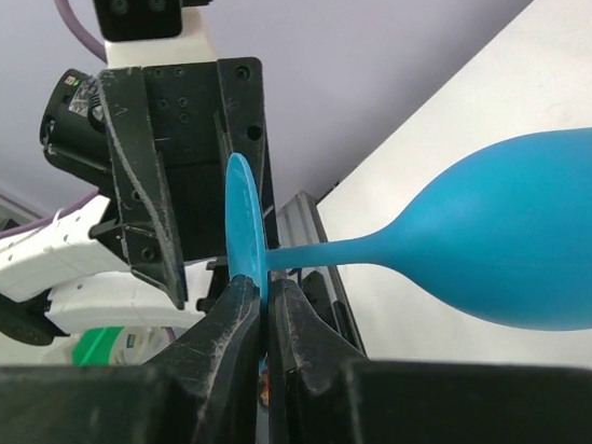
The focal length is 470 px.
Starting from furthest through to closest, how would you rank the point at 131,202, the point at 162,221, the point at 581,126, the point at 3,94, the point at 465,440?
the point at 3,94 → the point at 581,126 → the point at 131,202 → the point at 162,221 → the point at 465,440

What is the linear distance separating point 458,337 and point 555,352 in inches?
3.20

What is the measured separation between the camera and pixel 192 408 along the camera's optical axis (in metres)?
0.045

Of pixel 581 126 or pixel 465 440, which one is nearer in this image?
pixel 465 440

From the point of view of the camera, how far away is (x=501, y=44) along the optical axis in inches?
22.99

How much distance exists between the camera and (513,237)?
15.6 centimetres

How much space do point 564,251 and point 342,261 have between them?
0.236 ft

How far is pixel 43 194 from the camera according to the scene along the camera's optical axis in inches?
27.08

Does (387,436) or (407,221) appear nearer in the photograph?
(387,436)

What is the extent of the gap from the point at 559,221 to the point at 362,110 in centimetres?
56.6

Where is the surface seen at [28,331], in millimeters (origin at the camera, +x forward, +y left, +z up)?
(489, 293, -120)

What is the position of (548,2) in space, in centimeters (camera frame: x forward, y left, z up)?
(56.3, -29.5, 25.7)

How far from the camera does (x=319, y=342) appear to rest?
9.2 cm

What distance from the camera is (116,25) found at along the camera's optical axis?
0.735 ft

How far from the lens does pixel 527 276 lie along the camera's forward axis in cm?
15.7

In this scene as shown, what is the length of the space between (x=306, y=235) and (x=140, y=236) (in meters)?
0.465

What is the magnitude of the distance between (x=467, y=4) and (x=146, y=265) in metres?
0.598

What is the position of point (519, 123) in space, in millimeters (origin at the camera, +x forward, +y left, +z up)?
(492, -229, 101)

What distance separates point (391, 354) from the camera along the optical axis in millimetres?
450

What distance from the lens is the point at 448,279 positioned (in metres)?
0.166

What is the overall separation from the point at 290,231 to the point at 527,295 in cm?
56.8

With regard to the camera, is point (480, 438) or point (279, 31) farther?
point (279, 31)

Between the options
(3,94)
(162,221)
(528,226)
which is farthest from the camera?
(3,94)
